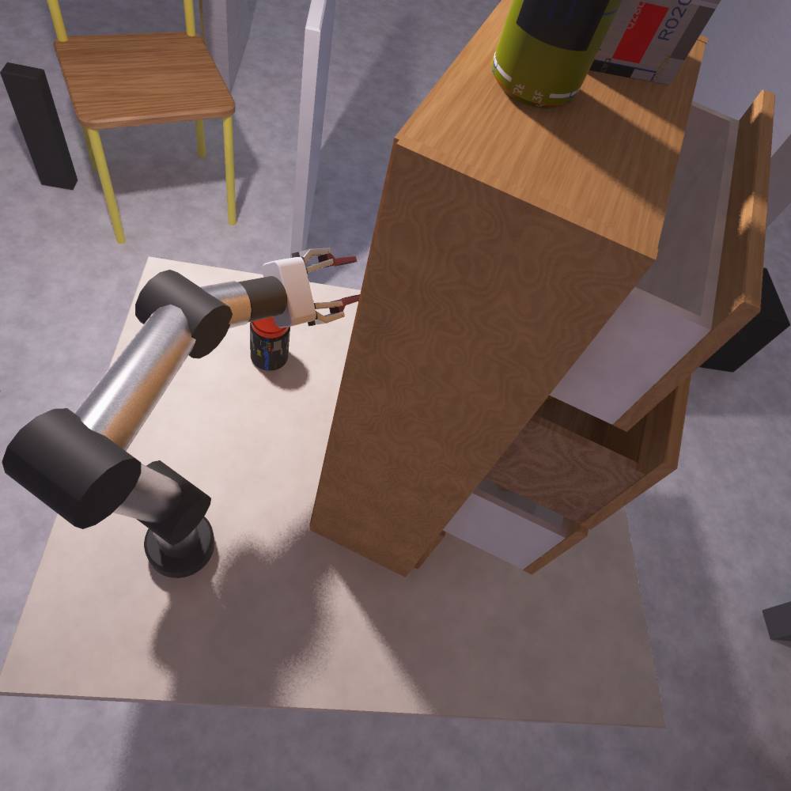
Which sits in front relative to the camera, the surface at (x=317, y=274) or the jar at (x=268, y=344)? Closer: the jar at (x=268, y=344)
Compute the depth difference, the surface at (x=62, y=384) minus the surface at (x=342, y=387). Use centimetres. By about 112.5 centimetres.
What distance separates the surface at (x=162, y=562) from the camera, in centimetres? I'd say 80.8 centimetres.
